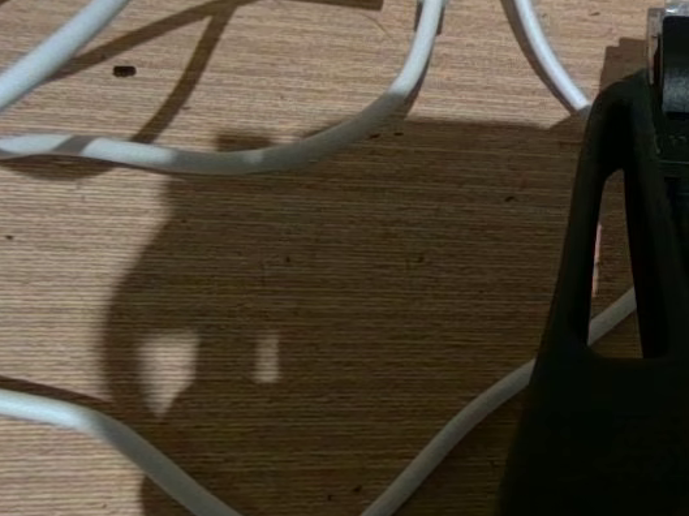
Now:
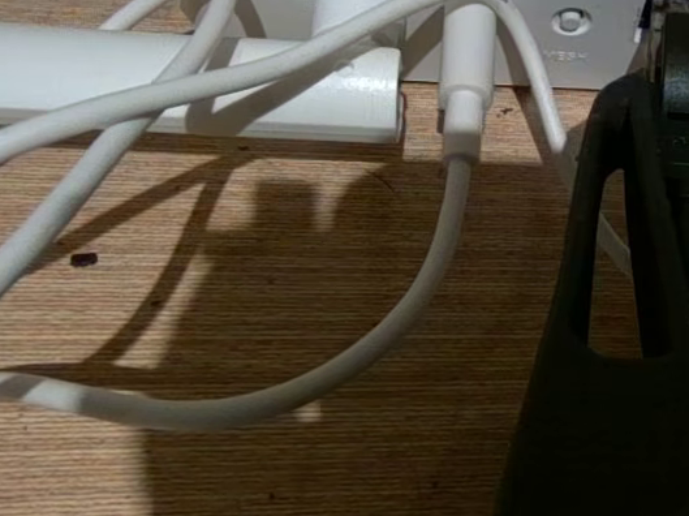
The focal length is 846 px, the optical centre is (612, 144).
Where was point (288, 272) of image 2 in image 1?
[284, 92]
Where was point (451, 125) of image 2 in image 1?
out of view
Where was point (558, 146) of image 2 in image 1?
[519, 5]
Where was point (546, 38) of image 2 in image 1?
out of view
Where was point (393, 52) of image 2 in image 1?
out of view
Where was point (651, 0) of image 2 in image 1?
out of view
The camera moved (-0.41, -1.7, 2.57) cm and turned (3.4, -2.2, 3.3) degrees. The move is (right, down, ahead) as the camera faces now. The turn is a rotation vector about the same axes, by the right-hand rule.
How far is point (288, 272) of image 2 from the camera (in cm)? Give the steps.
Same point in image 1: (284, 92)
Lens distortion: small
Corrected for the turn = (284, 92) rotated by (-3.4, 2.2, -3.3) degrees = (320, 160)
Shift in y = 160 - 272 = -112 px
Pixels from centre = 160 - 144 = 16 px
Depth = (focal length * move down - pixels from centre * move ahead) / shift = (846 * (-1.7) - 16 * 2.57) / (-112) = (-1438.2 - 41.12) / (-112) = -1479.32 / (-112) = 13.2 cm
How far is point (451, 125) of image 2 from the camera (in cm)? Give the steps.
Same point in image 1: out of view, so can't triangulate
Depth ~ 12.1 cm
